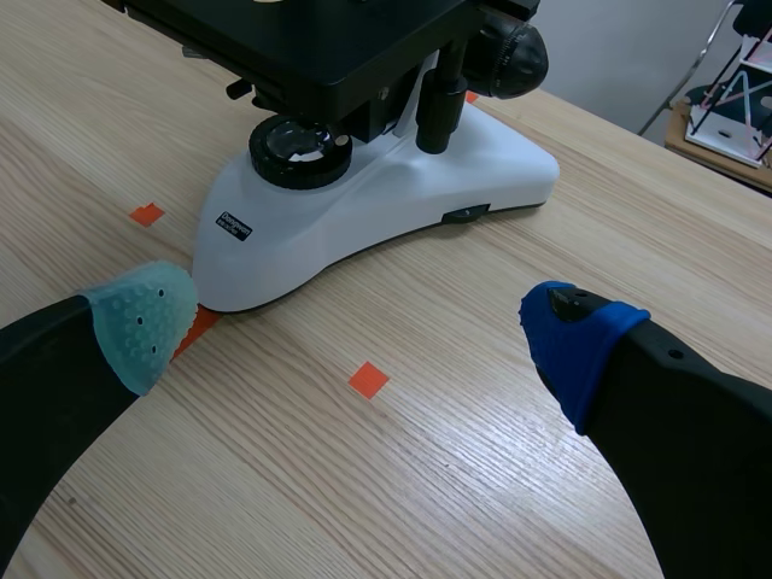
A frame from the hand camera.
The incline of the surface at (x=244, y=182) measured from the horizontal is 29 deg.
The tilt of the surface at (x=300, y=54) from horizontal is 2 deg.
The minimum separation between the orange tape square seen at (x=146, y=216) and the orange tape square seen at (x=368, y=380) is 19.5 centimetres.
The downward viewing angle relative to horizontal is 56 deg.
